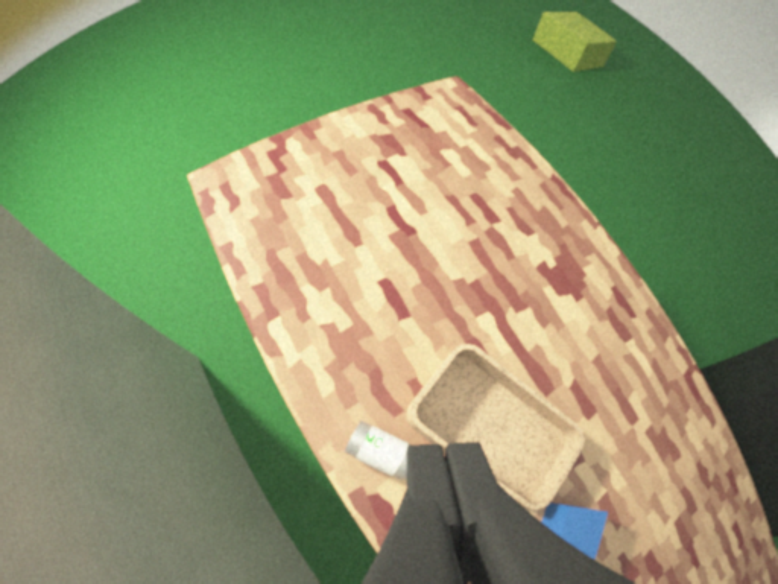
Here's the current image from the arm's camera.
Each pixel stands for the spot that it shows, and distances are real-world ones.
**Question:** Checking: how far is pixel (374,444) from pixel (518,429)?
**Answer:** 0.191 meters

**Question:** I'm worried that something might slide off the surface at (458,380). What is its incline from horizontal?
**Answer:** 0°

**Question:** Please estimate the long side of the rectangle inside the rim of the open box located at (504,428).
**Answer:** 0.199 meters

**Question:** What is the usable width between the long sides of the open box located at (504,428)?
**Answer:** 0.109 meters

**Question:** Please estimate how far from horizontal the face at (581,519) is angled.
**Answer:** 0°

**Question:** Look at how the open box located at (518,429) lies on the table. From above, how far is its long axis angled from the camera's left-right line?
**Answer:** 39°

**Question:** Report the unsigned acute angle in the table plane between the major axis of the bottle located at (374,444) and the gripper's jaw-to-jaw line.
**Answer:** 27°

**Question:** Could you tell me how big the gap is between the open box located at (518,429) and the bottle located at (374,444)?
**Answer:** 0.017 meters

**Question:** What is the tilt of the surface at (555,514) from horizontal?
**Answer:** 90°

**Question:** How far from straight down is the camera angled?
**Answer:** 23°

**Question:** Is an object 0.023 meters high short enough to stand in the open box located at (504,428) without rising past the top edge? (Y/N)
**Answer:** Y

